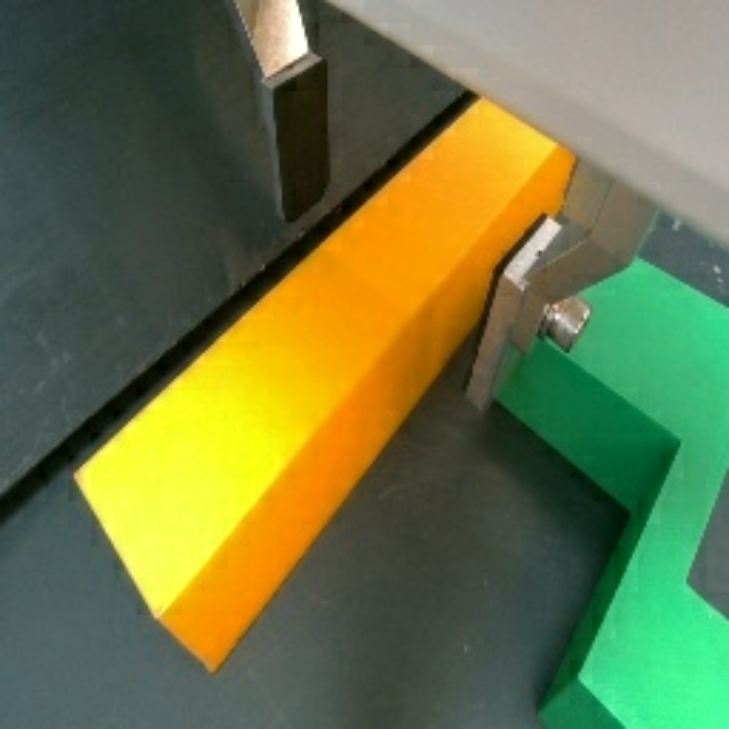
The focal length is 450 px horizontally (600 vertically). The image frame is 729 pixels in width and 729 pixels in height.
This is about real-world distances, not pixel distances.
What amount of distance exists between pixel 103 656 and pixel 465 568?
10.1 cm

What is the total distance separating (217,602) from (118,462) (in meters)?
0.034

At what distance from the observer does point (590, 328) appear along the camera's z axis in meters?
0.128

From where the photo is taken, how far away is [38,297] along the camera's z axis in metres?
0.140

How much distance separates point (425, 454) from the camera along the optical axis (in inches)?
5.72

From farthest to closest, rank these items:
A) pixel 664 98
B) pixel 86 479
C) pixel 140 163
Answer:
pixel 140 163, pixel 86 479, pixel 664 98

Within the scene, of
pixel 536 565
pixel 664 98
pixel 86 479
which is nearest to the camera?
pixel 664 98

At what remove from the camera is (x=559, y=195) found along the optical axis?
190 mm

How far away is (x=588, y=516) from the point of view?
13.3cm

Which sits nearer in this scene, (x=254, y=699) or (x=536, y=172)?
(x=254, y=699)

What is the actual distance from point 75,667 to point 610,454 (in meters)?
0.154

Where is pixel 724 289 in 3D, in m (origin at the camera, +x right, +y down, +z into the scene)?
(0.147, -0.024, 0.176)

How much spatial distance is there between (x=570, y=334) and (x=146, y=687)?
129mm

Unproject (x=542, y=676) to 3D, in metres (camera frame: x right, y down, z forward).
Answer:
(0.048, 0.059, 0.113)

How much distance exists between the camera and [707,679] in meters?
0.084

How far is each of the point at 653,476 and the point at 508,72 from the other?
0.096 m

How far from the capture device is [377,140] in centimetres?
21.5

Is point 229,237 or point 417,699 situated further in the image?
point 229,237

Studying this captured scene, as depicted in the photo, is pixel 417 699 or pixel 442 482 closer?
pixel 417 699

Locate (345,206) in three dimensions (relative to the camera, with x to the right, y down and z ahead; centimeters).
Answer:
(-0.5, -5.6, 20.8)

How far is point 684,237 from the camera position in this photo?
0.192m

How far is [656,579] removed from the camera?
94 millimetres

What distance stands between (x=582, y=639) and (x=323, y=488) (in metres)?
0.069
